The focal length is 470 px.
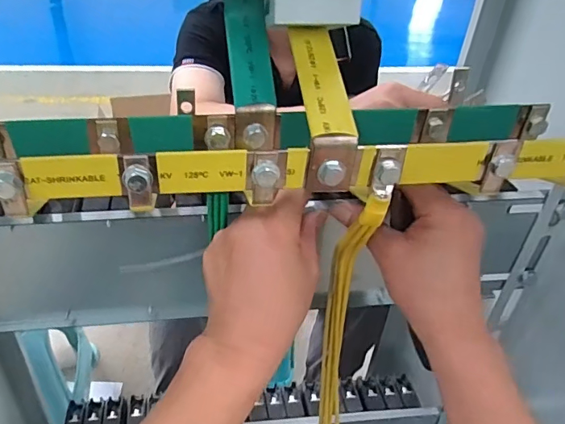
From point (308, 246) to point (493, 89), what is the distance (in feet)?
1.17

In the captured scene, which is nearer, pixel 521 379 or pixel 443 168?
pixel 443 168

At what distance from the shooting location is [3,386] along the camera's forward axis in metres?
0.71

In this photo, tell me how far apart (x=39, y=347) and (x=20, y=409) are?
23.2cm

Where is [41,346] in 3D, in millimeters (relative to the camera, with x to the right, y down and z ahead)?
(-529, 294, 980)

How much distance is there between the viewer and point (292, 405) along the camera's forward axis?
0.64 metres

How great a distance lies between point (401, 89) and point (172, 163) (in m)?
0.23

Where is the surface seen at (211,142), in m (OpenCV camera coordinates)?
(-0.051, -0.050, 0.332)

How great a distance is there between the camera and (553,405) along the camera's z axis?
531 millimetres

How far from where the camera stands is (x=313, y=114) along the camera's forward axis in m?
0.31

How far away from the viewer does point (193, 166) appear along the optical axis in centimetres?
29.5

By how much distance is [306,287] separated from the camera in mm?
351

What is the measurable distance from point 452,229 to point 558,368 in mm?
276

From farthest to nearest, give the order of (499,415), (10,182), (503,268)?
(503,268), (499,415), (10,182)

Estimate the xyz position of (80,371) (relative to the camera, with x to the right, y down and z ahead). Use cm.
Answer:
(-52.0, 40.8, 115.6)

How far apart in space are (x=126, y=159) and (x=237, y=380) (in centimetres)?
16.0

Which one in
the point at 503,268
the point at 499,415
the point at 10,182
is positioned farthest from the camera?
the point at 503,268

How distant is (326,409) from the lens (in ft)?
1.71

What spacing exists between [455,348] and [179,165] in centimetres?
22.0

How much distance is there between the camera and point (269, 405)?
634 mm

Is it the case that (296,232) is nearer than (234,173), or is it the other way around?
(234,173)

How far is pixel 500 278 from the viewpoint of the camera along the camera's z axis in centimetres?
52.6
